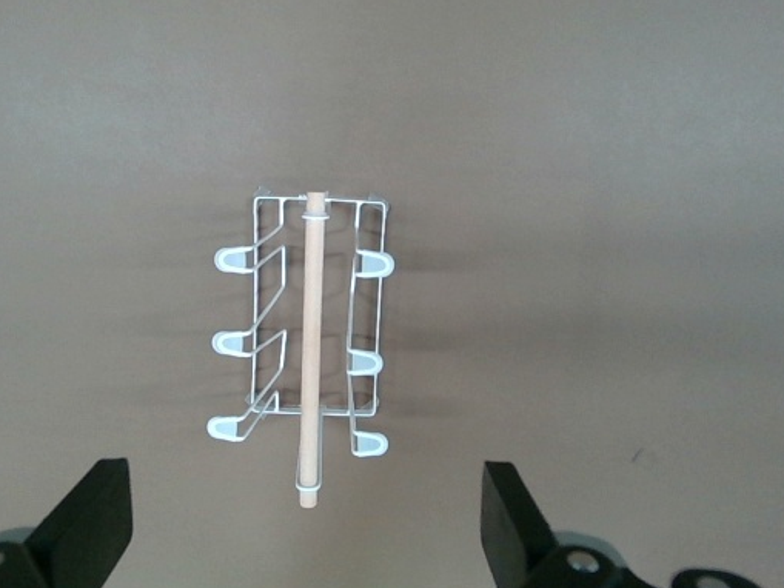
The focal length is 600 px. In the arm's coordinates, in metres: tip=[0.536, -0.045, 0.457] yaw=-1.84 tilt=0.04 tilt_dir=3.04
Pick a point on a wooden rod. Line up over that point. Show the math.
Wooden rod: pixel (316, 214)
Spot straight below the gripper: (330, 273)
Error right in the image ~ -0.006 m
Error up in the image ~ 0.068 m
Image right, in the arm's axes = (cos(yaw), sin(yaw)) = (cos(-1.84), sin(-1.84)) = (-0.266, -0.964)
Image up, in the arm's axes = (-sin(yaw), cos(yaw)) = (0.964, -0.266)
Move = error right * image right + error up * image up = -0.006 * (-0.266, -0.964) + 0.068 * (0.964, -0.266) = (0.067, -0.012) m
Target = tip + move = (0.536, -0.045) + (0.067, -0.012) = (0.603, -0.057) m
Length of the move = sqrt(0.067**2 + (-0.012)**2) = 0.068 m
Lined up to begin with (within 0.02 m)? 0.068 >= 0.02, so no
